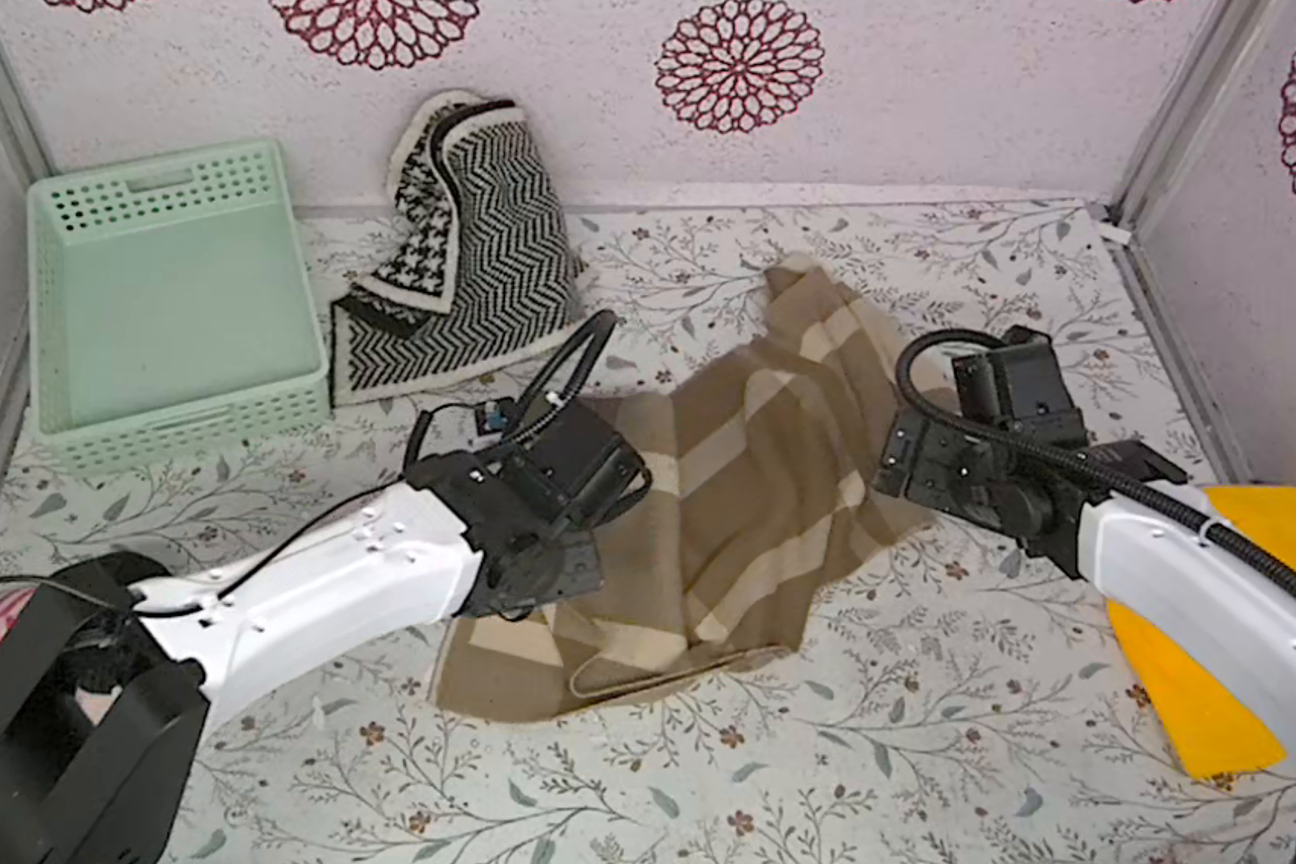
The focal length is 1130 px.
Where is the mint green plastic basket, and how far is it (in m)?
(192, 251), 1.231 m
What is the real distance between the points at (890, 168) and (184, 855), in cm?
96.1
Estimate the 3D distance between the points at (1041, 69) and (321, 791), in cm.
95.8
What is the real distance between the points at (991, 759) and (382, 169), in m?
0.785
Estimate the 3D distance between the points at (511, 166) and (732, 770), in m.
0.583
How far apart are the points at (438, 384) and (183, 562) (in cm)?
27.9
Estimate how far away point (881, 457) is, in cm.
85.1
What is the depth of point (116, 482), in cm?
102.7
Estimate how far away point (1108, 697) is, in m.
0.900
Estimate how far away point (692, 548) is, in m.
0.963
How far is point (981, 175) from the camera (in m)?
1.267
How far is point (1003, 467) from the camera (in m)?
0.714
